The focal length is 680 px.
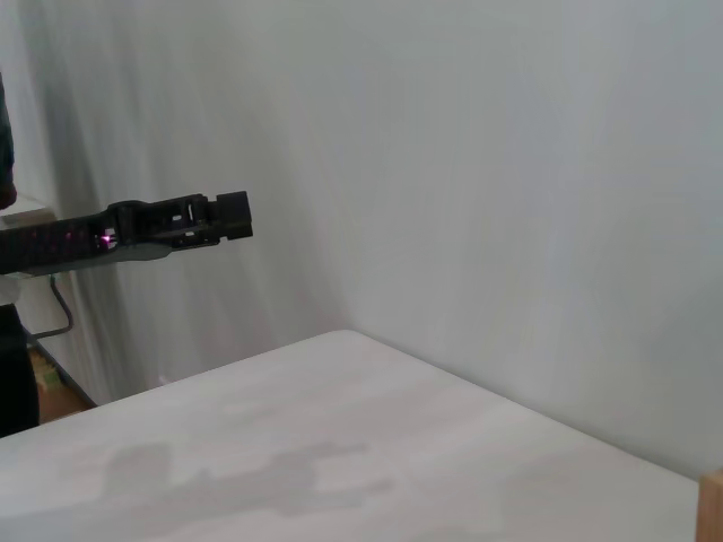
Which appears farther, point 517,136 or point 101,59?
point 101,59

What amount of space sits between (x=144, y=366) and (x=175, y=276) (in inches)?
14.71

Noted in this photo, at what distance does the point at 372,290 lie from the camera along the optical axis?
752 mm

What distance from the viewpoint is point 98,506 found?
542 millimetres

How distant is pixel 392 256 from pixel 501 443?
22.8cm

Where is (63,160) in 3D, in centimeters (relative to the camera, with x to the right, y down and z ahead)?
(-70.1, -25.7, 158.6)

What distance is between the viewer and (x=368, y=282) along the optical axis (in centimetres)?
75.4

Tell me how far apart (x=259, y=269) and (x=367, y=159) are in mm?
317

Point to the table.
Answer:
[340,453]

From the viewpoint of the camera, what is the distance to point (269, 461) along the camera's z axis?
1.878 feet

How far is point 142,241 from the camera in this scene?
1.371 feet

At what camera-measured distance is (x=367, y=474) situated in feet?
1.772

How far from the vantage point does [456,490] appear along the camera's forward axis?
20.15 inches

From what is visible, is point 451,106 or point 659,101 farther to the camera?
point 451,106

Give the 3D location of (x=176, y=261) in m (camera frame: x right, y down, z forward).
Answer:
(-0.334, -0.020, 1.191)

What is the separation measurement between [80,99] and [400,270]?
3.208 ft

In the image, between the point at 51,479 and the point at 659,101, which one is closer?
the point at 659,101

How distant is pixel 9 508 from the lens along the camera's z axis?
0.552 metres
